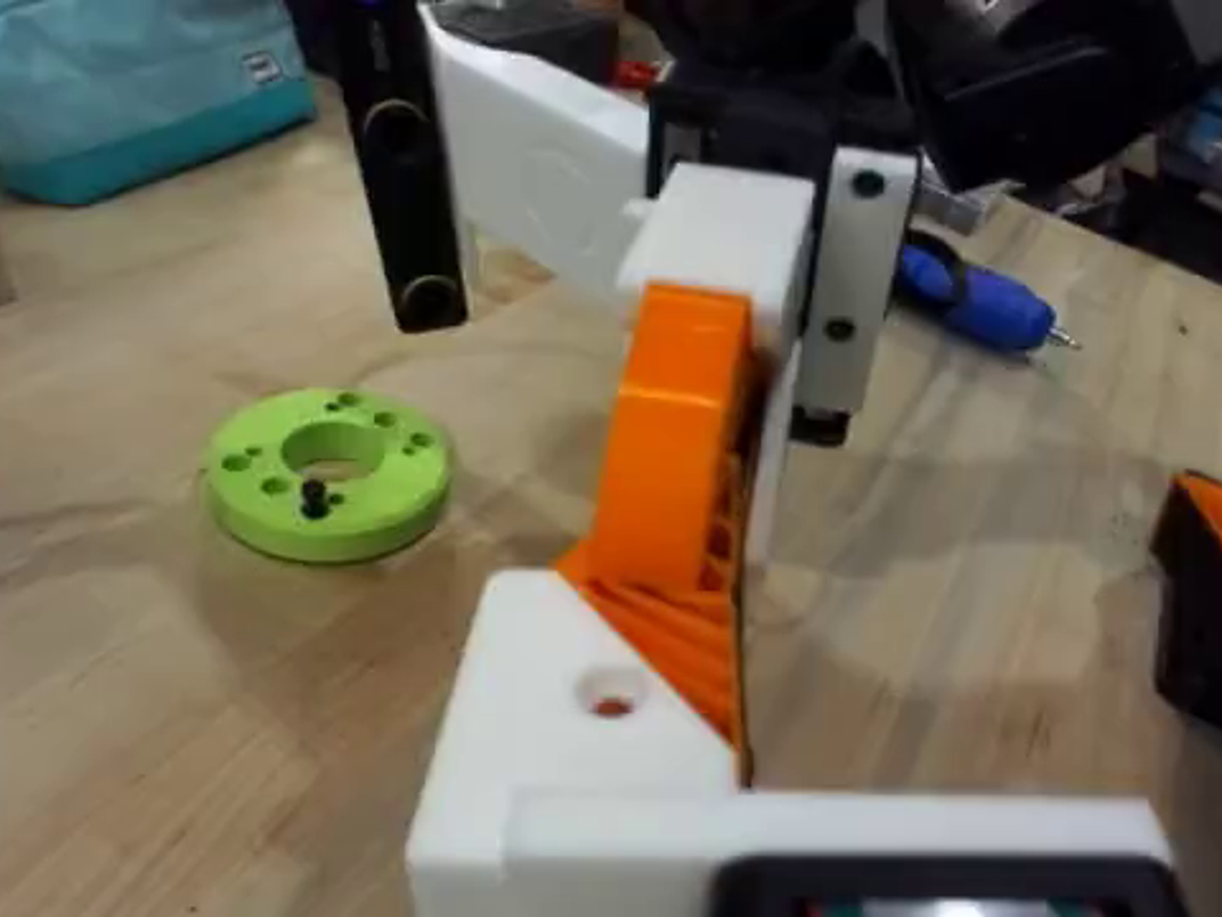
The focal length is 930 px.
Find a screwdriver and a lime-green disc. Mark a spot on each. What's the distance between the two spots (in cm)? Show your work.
Screwdriver: pixel (986, 306), depth ≈ 61.3 cm
Lime-green disc: pixel (347, 441), depth ≈ 38.2 cm
Difference across the image ≈ 34.0 cm
Depth difference = 61.3 - 38.2 = 23.1 cm
Distance = √(difference across the image² + depth difference²) = √(34.0² + 23.1²) = 41.1 cm
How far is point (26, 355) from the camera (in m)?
0.39
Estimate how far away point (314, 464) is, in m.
0.38
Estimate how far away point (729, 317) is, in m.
0.15
